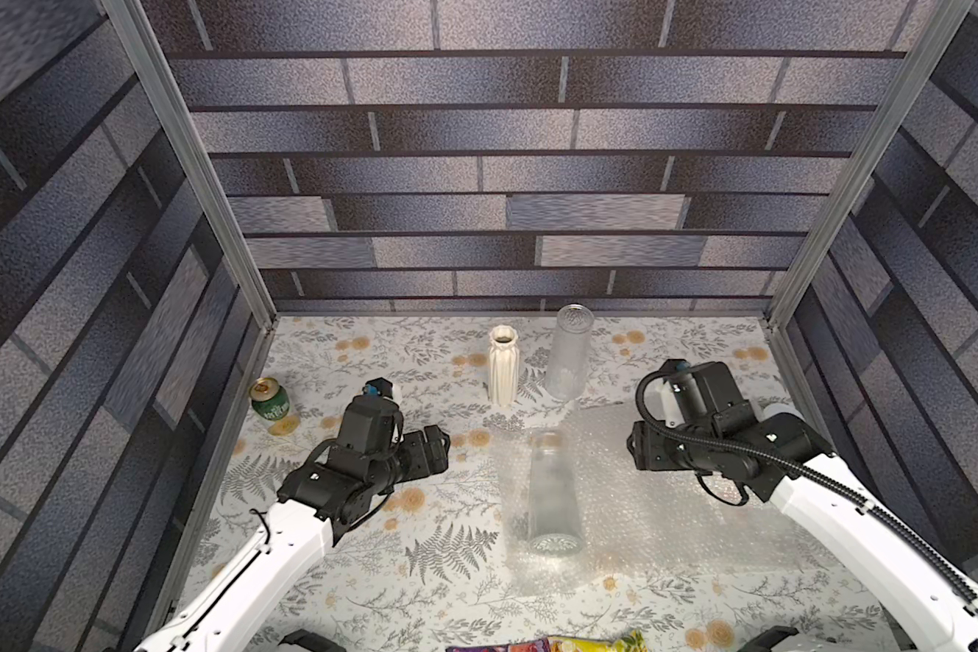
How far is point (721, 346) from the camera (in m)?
1.185
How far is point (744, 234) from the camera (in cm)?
112.5
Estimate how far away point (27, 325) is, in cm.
62.7
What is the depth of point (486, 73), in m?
0.874
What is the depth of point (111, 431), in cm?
77.1
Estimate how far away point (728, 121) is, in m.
0.936
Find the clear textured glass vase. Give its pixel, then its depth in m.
(568, 371), 1.007 m
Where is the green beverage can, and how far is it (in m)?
(270, 400), 0.955 m
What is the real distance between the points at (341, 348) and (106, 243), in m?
0.485
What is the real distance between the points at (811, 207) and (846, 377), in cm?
34.3
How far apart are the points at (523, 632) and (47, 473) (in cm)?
67.4
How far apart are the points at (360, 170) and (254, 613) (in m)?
0.797
